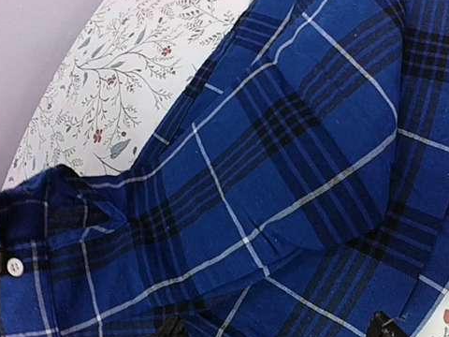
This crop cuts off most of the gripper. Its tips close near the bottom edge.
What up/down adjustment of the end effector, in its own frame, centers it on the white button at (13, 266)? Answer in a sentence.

The gripper should go 45 mm down.

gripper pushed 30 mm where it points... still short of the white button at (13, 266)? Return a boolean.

True

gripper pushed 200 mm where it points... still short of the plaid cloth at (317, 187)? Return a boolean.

False

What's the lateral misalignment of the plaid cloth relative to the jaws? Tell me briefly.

Looks like 25 mm right.

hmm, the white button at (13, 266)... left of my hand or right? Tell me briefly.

Left, that's it.

